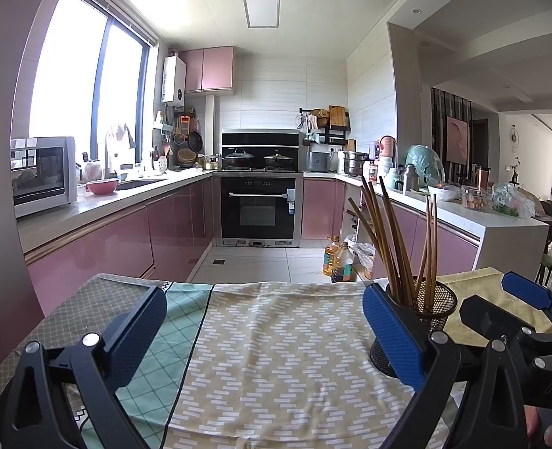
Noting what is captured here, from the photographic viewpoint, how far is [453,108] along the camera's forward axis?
2718mm

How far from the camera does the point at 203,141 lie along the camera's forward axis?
9.131 feet

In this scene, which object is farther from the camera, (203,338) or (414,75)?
(414,75)

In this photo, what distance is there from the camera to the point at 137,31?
1402 millimetres

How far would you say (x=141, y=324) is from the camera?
8.3cm

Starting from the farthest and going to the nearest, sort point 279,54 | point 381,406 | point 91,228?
1. point 279,54
2. point 91,228
3. point 381,406

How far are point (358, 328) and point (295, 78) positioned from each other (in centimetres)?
304.8

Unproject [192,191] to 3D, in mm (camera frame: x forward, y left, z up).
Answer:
(1868, 667, 266)

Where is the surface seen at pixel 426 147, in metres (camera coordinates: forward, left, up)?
(1.504, -1.128, 0.563)

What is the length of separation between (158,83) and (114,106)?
2.091 feet

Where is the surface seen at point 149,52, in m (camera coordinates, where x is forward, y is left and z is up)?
(1.797, 1.282, 1.773)

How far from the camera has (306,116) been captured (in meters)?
2.73

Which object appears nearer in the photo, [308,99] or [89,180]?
[89,180]

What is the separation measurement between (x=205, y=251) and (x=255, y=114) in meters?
1.72

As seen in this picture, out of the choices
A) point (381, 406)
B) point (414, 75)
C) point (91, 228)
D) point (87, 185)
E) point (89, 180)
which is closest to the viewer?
point (381, 406)

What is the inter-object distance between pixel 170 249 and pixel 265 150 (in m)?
1.70

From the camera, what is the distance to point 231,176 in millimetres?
2405

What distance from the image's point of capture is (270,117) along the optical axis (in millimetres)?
2774

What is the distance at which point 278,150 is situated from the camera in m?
2.69

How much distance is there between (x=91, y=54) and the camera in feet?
3.41

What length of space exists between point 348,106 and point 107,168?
2.75 m

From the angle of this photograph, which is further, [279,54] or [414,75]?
[279,54]

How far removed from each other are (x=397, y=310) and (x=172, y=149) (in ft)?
9.32
